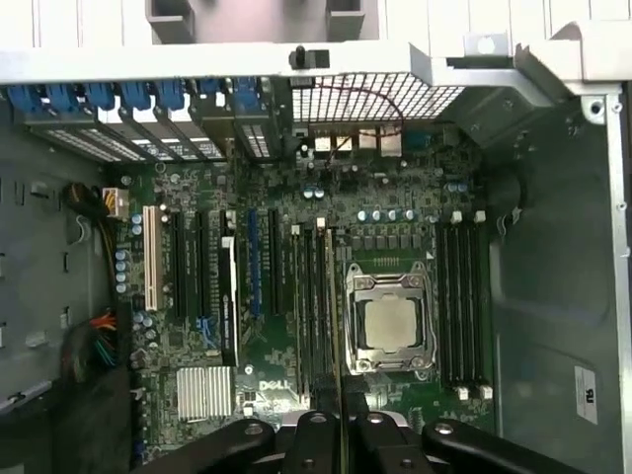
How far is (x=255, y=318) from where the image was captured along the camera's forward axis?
13.03 inches

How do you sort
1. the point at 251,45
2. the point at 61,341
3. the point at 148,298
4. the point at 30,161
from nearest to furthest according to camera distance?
the point at 251,45
the point at 30,161
the point at 61,341
the point at 148,298

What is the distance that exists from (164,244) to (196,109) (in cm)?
14.4

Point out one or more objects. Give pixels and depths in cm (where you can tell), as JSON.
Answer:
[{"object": "socket", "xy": [390, 324], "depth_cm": 33.1}, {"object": "ram", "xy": [337, 336]}]

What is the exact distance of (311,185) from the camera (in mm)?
339

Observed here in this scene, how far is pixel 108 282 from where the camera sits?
33.0cm

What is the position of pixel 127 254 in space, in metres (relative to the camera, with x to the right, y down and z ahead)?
(-0.160, 0.011, 0.331)

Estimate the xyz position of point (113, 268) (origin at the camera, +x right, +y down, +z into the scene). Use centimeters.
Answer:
(-17.2, 2.2, 32.9)

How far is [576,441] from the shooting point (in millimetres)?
240

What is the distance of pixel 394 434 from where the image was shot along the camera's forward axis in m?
0.11

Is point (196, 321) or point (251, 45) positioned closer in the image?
point (251, 45)

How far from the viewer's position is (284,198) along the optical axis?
1.112ft

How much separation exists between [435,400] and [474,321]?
0.251 feet

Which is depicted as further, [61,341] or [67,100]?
[61,341]

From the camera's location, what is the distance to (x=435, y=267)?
1.119 feet

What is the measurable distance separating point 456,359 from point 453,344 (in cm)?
1.4

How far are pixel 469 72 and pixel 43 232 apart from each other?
0.911 ft

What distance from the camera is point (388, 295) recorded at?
33.4 centimetres
